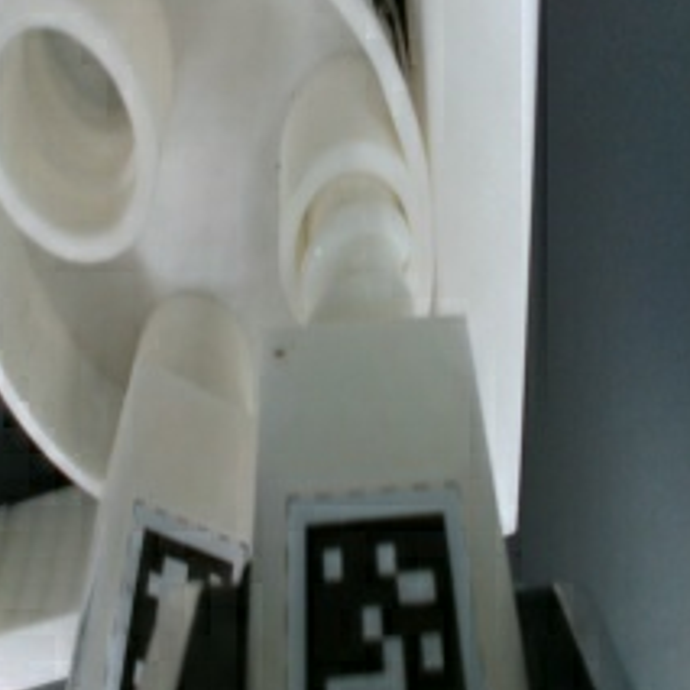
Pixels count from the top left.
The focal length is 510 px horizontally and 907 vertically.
what depth is the surface at x=228, y=218 at
Answer: 13.2 cm.
How do the surface at x=43, y=471 and the surface at x=176, y=241 compare, which is closer to the camera?
Answer: The surface at x=176, y=241.
What depth would a depth sensor at the camera report for the surface at x=610, y=286?
Answer: 16.4 cm.
Which sits in front relative to the camera, the surface at x=335, y=50 or the surface at x=600, y=254?
Answer: The surface at x=335, y=50.
Has the surface at x=53, y=672 got more than 22 cm of space between it and the camera? (Y/N)
Answer: N.
If you measured straight from the surface at x=43, y=471 to the surface at x=335, y=50 with a ruler, what would you get?
Answer: 13.4 cm.
